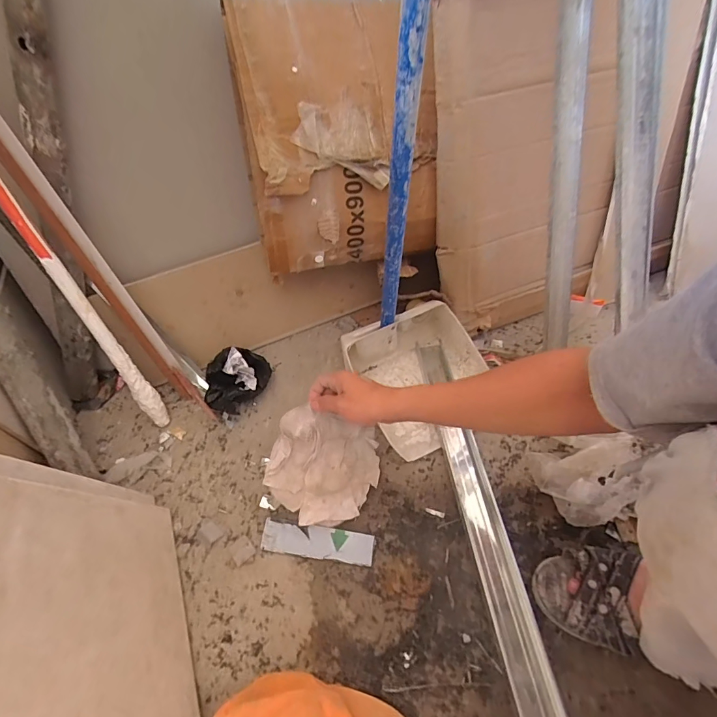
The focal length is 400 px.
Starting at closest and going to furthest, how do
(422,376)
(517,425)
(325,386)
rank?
(517,425)
(325,386)
(422,376)

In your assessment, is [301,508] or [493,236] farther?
[493,236]

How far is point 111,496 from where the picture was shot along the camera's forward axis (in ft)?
1.798

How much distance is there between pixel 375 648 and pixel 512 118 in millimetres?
751

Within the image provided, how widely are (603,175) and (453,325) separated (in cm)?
35.9

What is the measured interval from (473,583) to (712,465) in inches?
16.29

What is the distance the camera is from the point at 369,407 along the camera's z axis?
19.40 inches

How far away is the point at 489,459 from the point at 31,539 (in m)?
0.590

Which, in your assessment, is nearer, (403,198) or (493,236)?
(403,198)

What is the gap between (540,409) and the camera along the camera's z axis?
0.398 metres

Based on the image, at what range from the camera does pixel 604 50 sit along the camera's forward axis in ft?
1.936

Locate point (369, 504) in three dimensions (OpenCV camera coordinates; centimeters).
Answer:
(1.7, 22.2, 61.3)

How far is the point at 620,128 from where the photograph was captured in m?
0.475

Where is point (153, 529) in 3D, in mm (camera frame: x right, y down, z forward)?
(-285, 238, 562)

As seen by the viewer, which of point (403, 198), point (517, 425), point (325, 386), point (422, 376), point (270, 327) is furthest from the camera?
point (270, 327)

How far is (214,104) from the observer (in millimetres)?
774

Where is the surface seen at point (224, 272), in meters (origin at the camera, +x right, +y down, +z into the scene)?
(-0.252, -0.161, 0.762)

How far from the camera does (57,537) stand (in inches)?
17.51

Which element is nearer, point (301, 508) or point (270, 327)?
point (301, 508)

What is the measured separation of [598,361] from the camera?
0.356 m

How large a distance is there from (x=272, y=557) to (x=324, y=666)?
145 millimetres

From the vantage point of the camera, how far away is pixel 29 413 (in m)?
0.592

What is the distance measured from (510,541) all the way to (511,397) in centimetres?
26.0
